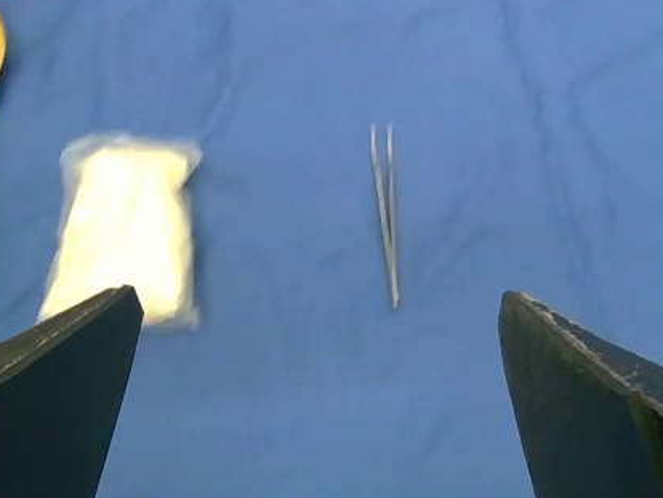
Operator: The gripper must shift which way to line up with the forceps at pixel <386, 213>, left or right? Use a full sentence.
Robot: In this image, the forceps at pixel <386, 213> sits on the gripper's right.
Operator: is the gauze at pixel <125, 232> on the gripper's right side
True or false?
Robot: false
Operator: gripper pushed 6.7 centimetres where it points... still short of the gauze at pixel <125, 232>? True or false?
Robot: true
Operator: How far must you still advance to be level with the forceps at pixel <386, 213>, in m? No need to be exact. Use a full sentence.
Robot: Along the gripper's pointing direction, the forceps at pixel <386, 213> lies ahead of the fingertips by 0.17 metres.
